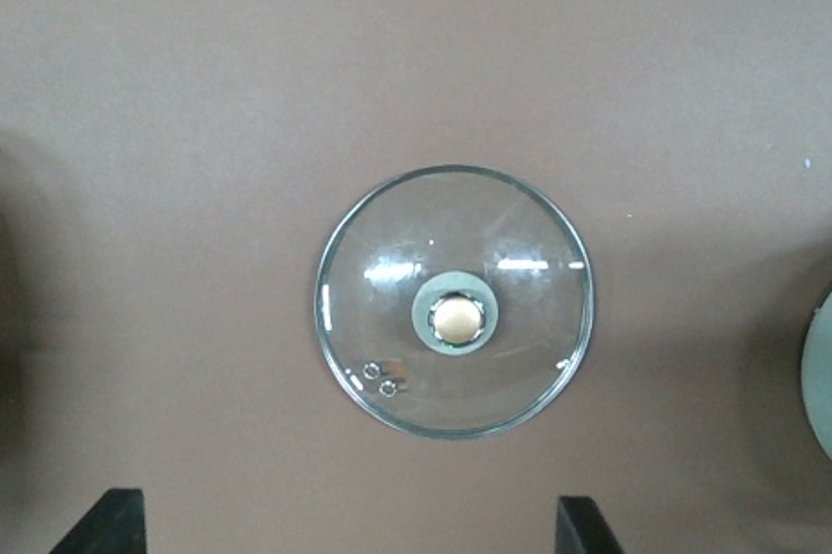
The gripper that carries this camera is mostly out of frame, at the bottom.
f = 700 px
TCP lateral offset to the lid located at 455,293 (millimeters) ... 58 right
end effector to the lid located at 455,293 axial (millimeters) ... 398
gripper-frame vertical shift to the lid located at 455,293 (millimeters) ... 8 up
